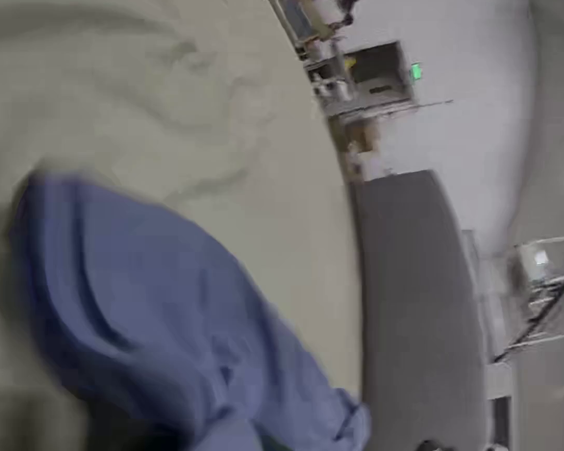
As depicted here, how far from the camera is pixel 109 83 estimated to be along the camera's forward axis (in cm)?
14.7

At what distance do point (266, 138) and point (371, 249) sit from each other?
3.329 feet

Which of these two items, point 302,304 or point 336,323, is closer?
point 302,304

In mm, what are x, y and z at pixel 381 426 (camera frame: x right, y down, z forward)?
(371, 632, 809)

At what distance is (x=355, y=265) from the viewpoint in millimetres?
1216

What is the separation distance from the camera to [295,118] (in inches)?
26.80

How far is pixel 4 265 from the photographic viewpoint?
73 mm

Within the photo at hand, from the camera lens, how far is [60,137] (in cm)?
10.9

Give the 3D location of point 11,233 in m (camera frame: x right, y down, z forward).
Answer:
(-0.098, -0.003, 0.079)

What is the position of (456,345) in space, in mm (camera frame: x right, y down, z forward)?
(642, 375, 897)

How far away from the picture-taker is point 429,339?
3.119 feet

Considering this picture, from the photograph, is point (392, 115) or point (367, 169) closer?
point (392, 115)

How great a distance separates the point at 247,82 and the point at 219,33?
0.269 feet

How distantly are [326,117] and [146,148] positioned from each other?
7.125 metres

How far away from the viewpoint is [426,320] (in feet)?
3.298

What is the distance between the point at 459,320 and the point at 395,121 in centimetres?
652.2

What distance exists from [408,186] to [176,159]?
4.837 feet

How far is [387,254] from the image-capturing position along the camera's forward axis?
4.140 ft

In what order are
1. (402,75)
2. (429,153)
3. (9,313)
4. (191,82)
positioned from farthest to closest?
(429,153), (402,75), (191,82), (9,313)

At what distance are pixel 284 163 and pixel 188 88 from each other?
0.798 feet

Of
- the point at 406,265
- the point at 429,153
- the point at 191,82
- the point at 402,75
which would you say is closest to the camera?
the point at 191,82

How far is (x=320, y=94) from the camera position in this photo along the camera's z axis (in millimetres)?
4441

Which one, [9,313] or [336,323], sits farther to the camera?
[336,323]
